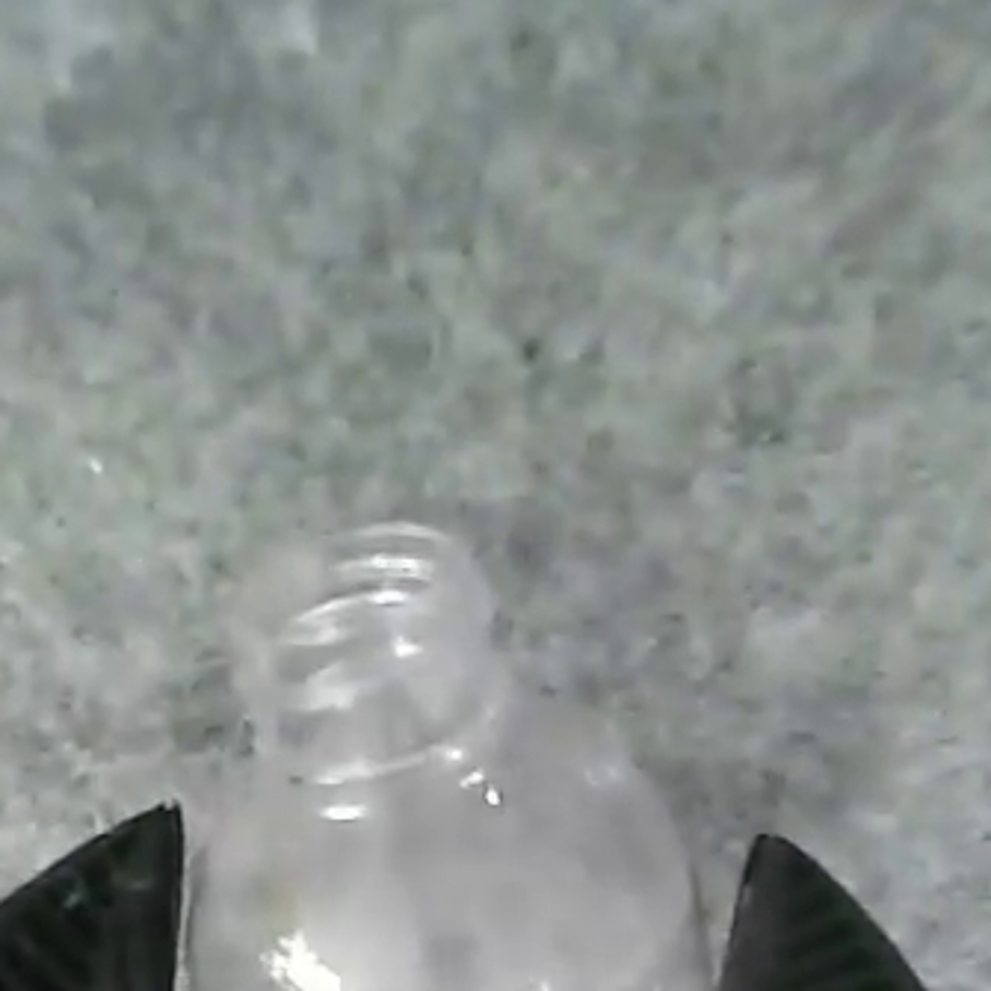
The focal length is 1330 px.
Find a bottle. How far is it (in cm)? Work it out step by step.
Pixel: (415, 933)
Edge pixels: (187, 939), (705, 939)
Apparent span = 705 - 187 = 518 px
Physical span ~ 4.9 cm
Depth = focal length * physical span / apparent span = 1330 * 4.9 / 518 = 12.6 cm
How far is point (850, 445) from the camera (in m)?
0.111
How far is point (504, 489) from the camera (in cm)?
11.5
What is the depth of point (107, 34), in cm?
10.0
